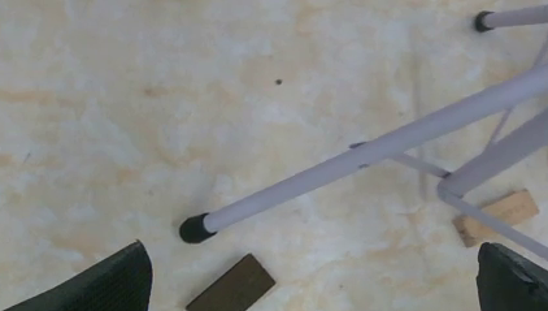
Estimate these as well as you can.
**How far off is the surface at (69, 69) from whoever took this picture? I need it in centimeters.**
The surface at (69, 69) sits about 44.8 cm away.

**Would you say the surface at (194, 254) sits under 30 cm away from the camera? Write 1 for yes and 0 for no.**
0

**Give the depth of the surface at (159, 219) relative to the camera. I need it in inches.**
I'd say 16.5 in.

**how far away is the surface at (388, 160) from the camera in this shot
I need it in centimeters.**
It's roughly 47.5 cm from the lens.

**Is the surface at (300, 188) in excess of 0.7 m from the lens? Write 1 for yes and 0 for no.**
0

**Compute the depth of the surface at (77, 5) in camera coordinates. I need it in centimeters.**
Roughly 46.8 cm.

